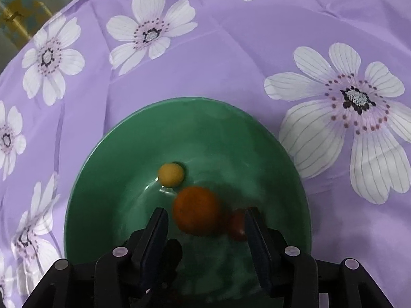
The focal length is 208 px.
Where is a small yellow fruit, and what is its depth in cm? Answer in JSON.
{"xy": [171, 174], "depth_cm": 20.2}
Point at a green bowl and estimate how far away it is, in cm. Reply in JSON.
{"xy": [243, 143], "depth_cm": 16.3}
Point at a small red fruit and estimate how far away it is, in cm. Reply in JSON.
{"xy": [236, 225], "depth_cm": 15.4}
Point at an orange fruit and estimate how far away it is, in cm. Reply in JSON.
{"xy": [197, 210], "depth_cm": 15.5}
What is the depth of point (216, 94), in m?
0.270
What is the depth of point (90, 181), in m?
0.183
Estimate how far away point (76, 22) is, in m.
0.370
